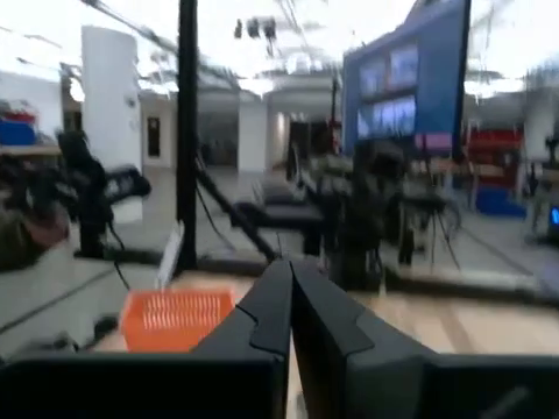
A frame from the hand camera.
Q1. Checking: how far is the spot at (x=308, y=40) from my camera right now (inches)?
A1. 187.0 inches.

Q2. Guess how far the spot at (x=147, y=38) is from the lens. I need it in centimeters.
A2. 438.8 centimeters.

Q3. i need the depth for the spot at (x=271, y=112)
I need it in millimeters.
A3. 4911 millimeters.

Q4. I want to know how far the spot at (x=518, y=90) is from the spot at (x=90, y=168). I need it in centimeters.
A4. 511.0 centimeters.

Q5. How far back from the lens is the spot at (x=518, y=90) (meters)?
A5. 4.559 meters.

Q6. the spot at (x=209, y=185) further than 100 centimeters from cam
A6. No.

